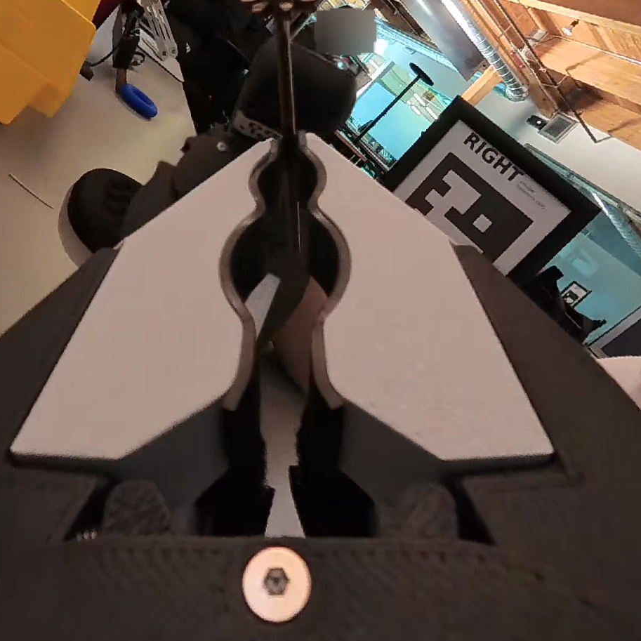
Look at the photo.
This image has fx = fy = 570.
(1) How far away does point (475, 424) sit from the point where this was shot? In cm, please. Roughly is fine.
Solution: It's roughly 7 centimeters from the lens.
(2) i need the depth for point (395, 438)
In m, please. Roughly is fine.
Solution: Maybe 0.07 meters.
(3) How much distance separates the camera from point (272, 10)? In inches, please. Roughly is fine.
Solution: The camera is 4 inches from point (272, 10).
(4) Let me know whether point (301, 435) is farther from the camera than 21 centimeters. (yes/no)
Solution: yes
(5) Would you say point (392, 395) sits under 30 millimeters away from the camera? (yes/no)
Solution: no
